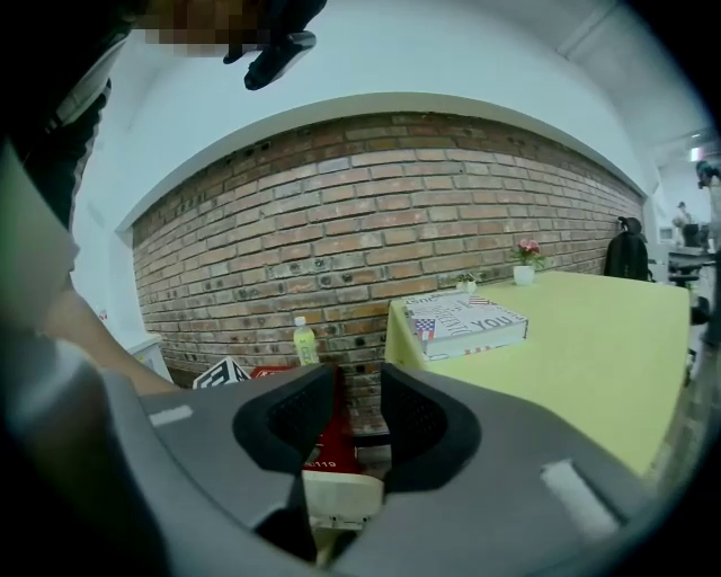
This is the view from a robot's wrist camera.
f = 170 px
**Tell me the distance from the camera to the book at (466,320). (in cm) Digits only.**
24.0

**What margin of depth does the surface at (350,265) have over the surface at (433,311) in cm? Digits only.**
26.5

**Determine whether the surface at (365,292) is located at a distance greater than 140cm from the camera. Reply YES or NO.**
NO.

